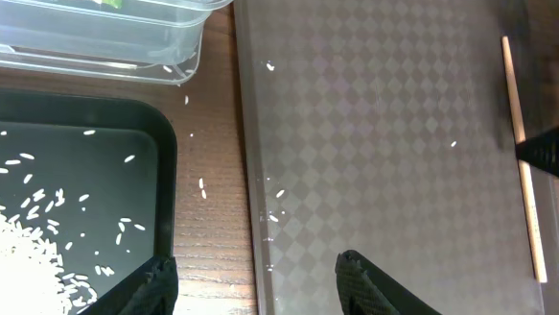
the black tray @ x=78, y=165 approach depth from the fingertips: 3.9 inches
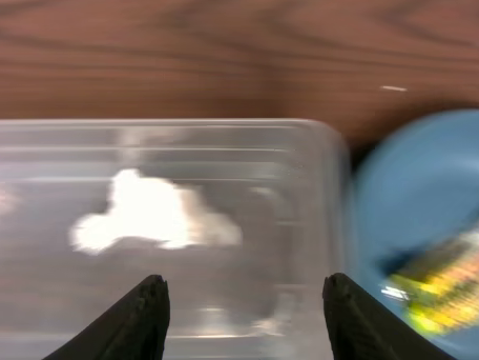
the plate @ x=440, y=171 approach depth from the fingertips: 6.7 inches
